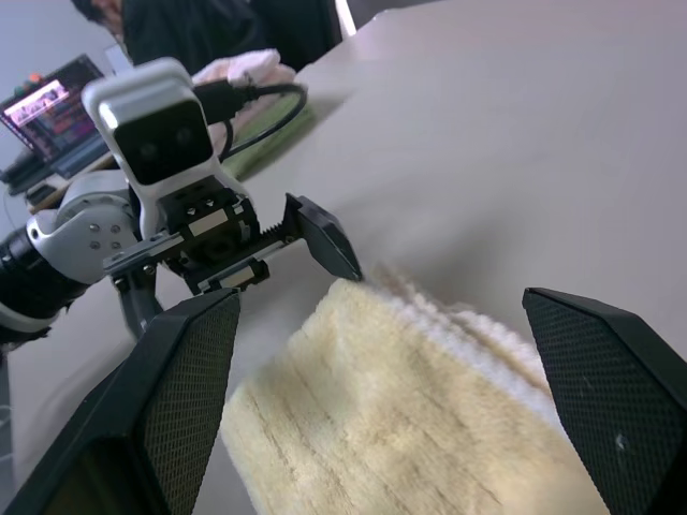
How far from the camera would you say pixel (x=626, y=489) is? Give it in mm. 66 millimetres.
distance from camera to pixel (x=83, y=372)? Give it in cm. 33.0 centimetres.
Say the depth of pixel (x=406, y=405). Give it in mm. 175 millimetres.
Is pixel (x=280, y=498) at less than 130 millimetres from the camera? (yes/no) No.
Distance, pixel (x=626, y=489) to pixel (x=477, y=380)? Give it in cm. 10.0 centimetres.
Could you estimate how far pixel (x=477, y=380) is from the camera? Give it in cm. 16.5 centimetres.
